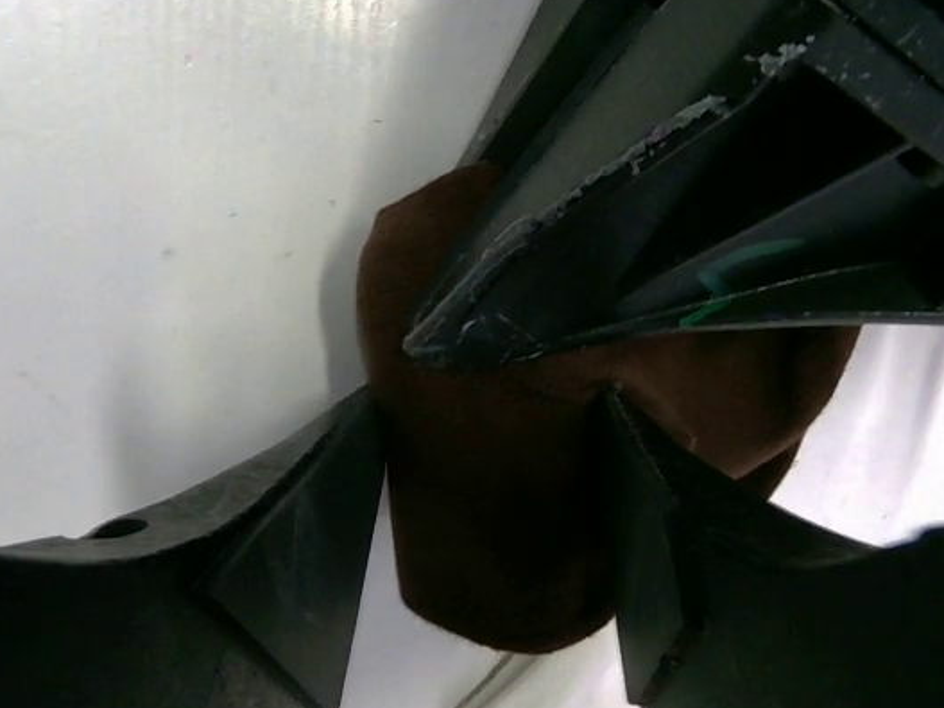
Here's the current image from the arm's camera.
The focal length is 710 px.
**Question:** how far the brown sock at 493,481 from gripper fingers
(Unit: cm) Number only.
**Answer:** 1.8

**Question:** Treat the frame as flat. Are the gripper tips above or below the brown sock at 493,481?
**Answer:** above

